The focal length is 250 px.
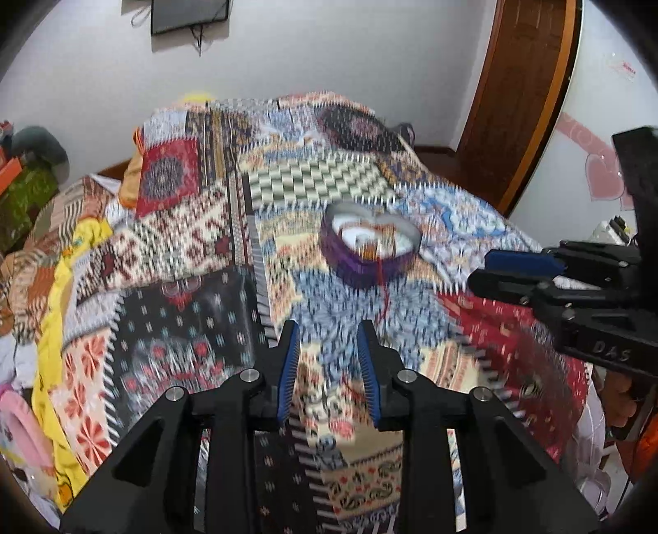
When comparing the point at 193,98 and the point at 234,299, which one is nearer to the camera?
the point at 234,299

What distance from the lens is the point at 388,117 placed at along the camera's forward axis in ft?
5.236

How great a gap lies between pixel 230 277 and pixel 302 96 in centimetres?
78.9

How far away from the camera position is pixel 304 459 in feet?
0.413

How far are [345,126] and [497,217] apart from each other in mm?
522

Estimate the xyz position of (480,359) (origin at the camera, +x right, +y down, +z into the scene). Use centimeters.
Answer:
(11.4, 7.2, 15.8)

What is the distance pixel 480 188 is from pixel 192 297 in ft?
7.154

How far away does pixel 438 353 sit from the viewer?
16.8cm

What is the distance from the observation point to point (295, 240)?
24.9 centimetres

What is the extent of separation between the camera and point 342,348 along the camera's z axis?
0.171m

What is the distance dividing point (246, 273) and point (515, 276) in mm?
208

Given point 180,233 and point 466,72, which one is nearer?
point 180,233

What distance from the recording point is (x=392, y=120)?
5.362 feet

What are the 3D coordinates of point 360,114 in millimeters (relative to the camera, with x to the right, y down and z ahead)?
(101, -489, 717)

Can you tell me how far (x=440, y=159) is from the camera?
194.0cm

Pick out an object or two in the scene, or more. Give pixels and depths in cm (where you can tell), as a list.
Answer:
- heart-shaped purple tin (365, 263): 19.5 cm
- wooden door (522, 95)

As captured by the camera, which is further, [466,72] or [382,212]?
[466,72]

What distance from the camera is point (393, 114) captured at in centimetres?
159.0
